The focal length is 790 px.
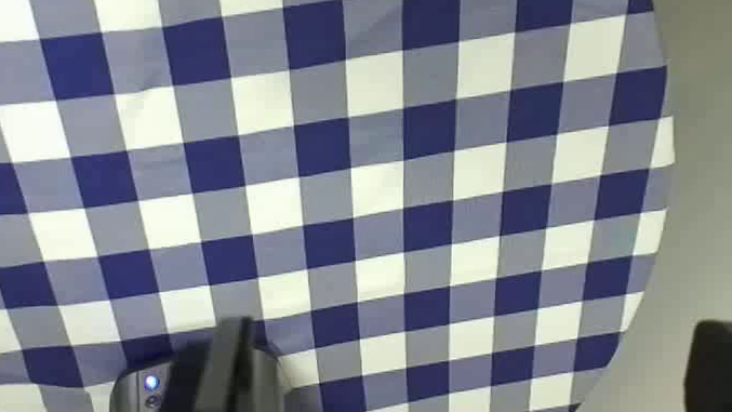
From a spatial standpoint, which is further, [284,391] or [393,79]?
[284,391]

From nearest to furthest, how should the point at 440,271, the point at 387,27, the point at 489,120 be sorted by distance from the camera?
the point at 387,27
the point at 489,120
the point at 440,271

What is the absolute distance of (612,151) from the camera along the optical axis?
2.095 ft

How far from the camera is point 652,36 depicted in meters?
0.592

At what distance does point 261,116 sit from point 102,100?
0.109m

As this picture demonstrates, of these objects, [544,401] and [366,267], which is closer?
[366,267]

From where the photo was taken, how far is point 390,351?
70.4 centimetres

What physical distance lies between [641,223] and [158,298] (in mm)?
406

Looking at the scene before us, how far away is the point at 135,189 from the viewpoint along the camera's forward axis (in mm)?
575

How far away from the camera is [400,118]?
0.588 metres

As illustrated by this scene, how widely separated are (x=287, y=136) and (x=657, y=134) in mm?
291

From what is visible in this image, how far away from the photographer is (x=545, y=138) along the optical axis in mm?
621

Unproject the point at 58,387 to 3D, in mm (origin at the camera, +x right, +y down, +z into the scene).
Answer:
(-262, 155, 655)

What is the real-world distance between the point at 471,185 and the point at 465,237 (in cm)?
4.9

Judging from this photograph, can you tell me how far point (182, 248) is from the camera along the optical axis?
0.608 meters

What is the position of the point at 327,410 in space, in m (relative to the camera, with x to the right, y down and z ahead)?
(-0.036, 0.190, 0.725)

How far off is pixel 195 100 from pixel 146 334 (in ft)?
0.700

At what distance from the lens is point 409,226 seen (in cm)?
63.8

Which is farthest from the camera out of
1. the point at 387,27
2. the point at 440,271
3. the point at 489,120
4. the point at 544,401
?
the point at 544,401

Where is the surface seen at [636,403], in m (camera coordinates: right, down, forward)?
(0.295, 0.217, 0.874)

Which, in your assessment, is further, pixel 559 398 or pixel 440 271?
pixel 559 398

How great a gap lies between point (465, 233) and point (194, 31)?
269mm

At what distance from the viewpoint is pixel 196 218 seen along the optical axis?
598 mm
